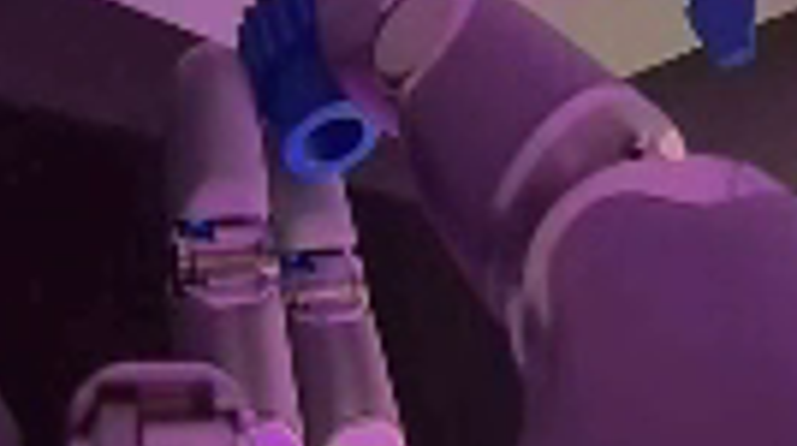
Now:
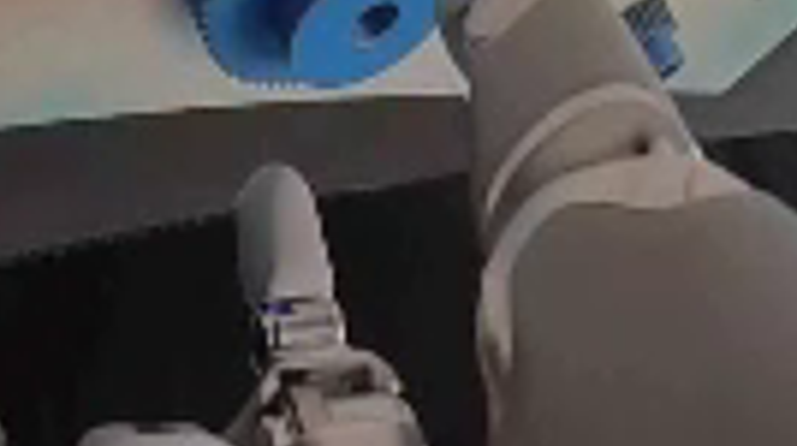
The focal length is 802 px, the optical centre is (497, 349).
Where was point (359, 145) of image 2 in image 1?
out of view
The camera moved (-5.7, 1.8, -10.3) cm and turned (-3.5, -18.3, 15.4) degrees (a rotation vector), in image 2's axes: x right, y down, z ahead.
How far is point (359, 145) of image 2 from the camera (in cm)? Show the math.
Match in image 1: out of view, so can't triangulate
Depth by eye ≈ 27.9 cm
